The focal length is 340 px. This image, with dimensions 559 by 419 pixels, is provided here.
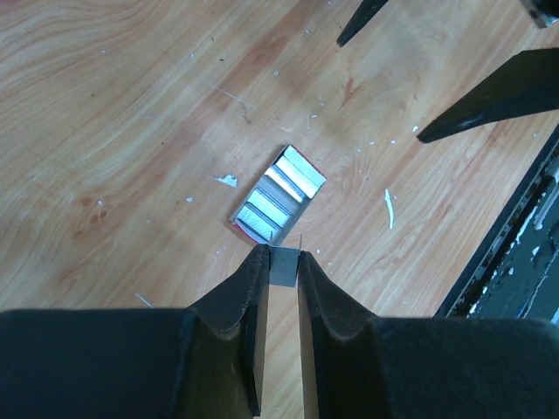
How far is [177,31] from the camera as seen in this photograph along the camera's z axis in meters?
0.206

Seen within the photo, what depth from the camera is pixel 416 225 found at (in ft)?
0.976

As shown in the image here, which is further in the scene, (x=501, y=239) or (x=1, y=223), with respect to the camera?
(x=501, y=239)

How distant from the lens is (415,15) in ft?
0.913

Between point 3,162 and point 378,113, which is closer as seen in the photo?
point 3,162

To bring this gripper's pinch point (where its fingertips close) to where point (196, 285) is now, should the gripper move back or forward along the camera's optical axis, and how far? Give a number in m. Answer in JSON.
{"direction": "forward", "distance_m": 0.076}

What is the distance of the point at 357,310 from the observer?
0.081 m

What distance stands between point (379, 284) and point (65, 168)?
0.241m

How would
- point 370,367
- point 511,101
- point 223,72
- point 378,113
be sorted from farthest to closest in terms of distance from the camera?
1. point 378,113
2. point 223,72
3. point 511,101
4. point 370,367

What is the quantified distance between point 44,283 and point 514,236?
0.415 m

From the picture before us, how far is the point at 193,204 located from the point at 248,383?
16.3cm

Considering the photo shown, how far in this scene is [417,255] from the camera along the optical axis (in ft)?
0.987

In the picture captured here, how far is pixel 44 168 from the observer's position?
185mm

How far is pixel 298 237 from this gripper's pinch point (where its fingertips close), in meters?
0.103

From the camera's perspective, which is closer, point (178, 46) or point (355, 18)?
point (355, 18)

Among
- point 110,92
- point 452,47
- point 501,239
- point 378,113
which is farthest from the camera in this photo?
point 501,239

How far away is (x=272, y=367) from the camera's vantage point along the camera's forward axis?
253mm

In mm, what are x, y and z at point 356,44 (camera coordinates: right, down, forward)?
(55, -128, 258)

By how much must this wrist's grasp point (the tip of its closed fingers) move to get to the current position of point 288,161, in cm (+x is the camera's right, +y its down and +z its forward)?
(0.3, -5.3, 8.7)

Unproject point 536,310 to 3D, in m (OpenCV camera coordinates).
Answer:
(0.280, 0.109, 0.375)

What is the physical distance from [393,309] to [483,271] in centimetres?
12.0

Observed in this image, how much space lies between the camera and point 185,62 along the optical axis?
0.689ft

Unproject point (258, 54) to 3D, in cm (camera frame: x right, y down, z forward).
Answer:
(-1.7, -10.6, 22.8)

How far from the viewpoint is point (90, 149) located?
0.635ft

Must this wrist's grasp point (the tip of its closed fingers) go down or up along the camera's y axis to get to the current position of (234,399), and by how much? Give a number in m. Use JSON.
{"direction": "down", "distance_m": 0.017}

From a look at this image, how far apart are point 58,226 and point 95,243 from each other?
0.071 feet
